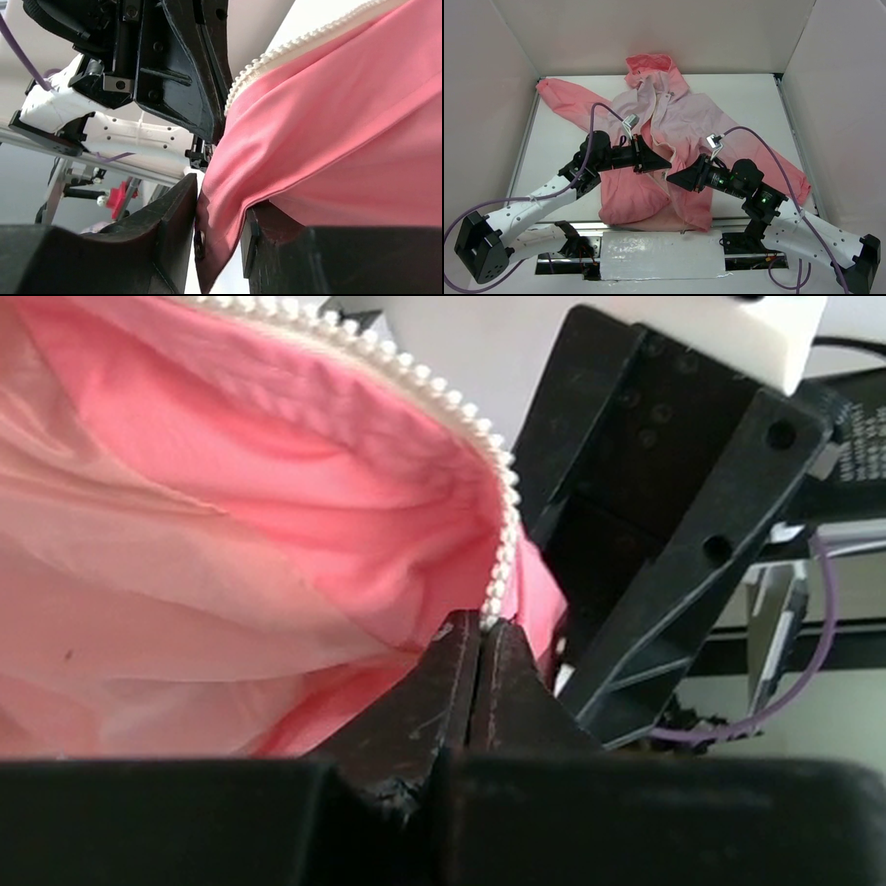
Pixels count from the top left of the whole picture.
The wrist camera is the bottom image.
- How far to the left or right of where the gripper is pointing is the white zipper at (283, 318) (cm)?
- 3.7 centimetres left.
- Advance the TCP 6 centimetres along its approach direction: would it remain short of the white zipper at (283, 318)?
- nope
